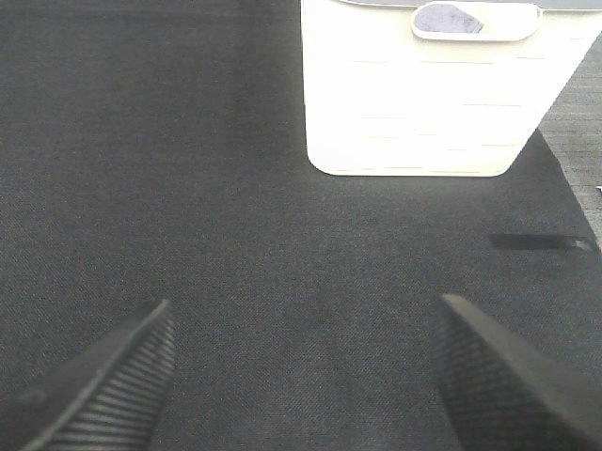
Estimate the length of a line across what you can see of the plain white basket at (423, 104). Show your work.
Actual span ≈ 21.2 cm
Edges: (304, 88), (562, 88)
Apparent span = 562 - 304 = 258 px
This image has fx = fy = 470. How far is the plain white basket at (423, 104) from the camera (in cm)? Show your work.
Depth = focal length * actual span / apparent span = 470 * 21.2 / 258 = 38.6 cm
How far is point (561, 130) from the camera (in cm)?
54.0
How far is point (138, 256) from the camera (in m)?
0.413
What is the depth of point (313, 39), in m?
0.370
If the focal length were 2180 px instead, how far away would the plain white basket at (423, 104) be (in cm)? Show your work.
Depth = focal length * actual span / apparent span = 2180 * 21.2 / 258 = 179.1 cm
